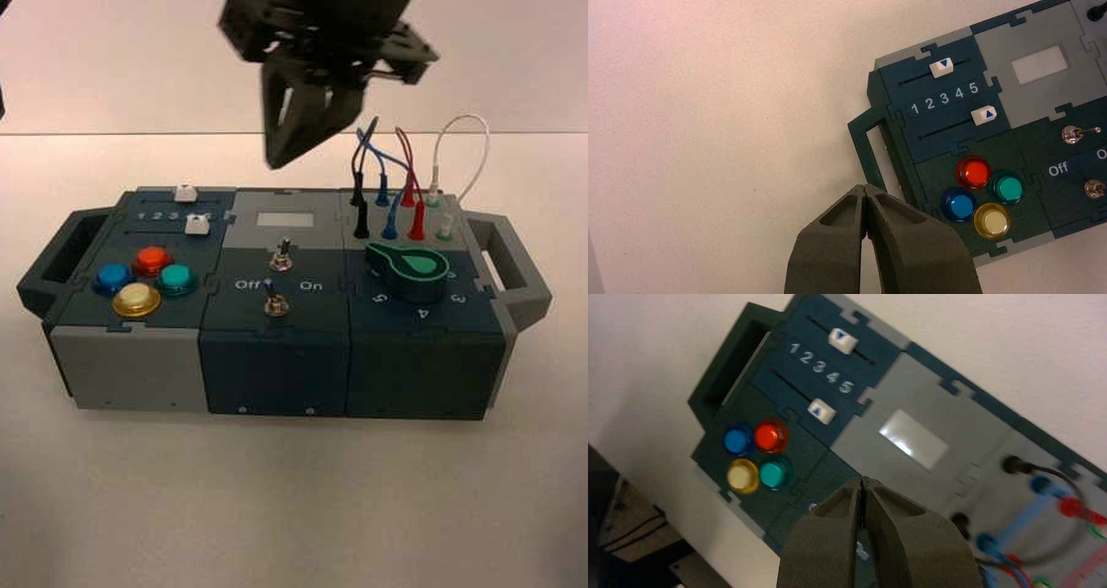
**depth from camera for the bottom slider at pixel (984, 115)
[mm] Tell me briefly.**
The camera is separated from the bottom slider at pixel (984, 115) by 238 millimetres.

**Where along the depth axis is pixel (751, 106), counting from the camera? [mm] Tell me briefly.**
The depth of pixel (751, 106) is 351 millimetres.

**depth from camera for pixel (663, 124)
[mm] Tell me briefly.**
Pixel (663, 124) has a depth from the camera of 355 millimetres.

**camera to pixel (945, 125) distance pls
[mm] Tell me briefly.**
Pixel (945, 125) sits 253 millimetres from the camera.

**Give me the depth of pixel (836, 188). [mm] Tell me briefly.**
The depth of pixel (836, 188) is 340 millimetres.

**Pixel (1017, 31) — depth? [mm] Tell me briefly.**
Relative to the camera, pixel (1017, 31) sits at a depth of 257 millimetres.

